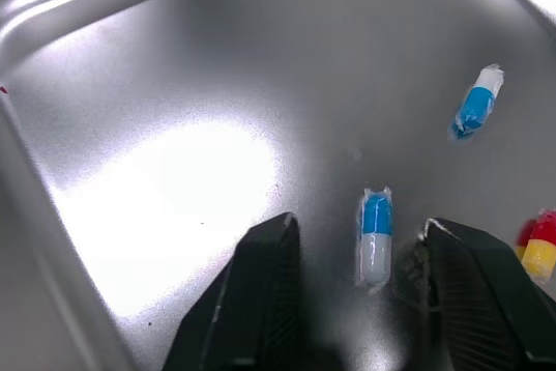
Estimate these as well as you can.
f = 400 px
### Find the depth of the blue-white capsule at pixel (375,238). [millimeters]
The depth is 106 millimeters.

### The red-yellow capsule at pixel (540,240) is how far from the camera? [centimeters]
11 centimeters.

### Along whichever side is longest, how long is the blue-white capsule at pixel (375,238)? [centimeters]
Looks like 3 centimeters.

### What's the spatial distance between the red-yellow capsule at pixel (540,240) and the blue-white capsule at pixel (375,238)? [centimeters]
Somewhere around 5 centimeters.

